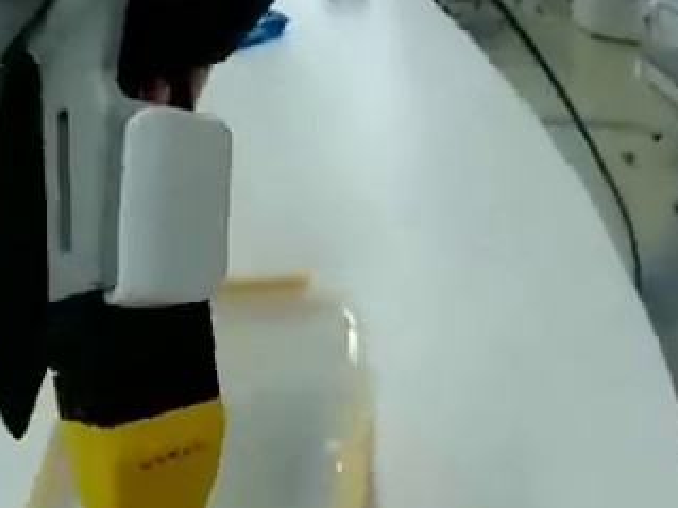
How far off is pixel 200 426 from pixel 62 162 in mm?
50

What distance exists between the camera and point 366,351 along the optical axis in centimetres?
23.2

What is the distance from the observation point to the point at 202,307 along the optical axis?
0.234 ft

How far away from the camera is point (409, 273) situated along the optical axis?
268 mm

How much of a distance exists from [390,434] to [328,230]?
0.15 meters

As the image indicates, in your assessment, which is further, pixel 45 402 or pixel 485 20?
pixel 485 20

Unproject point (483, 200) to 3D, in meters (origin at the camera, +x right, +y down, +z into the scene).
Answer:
(0.103, -0.040, 0.309)

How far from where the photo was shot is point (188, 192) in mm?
63

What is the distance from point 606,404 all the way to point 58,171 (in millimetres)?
240

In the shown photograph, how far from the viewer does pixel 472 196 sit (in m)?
0.31

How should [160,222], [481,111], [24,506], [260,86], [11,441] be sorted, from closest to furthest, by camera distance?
[160,222], [24,506], [11,441], [481,111], [260,86]

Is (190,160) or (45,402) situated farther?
(45,402)

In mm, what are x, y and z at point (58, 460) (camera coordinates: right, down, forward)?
(-156, 112, 197)

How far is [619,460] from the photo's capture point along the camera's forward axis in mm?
171

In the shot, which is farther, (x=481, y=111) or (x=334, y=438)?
(x=481, y=111)

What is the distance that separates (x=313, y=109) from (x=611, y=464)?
0.39 metres

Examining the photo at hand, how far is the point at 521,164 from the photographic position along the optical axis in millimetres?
339

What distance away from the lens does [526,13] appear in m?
3.35

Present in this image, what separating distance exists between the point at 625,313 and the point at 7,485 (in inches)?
15.11

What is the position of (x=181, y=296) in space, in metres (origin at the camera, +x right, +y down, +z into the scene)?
(-0.023, 0.006, 0.062)

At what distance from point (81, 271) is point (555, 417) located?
21.0 cm

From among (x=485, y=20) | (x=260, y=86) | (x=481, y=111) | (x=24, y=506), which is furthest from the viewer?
(x=485, y=20)

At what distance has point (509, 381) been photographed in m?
0.21
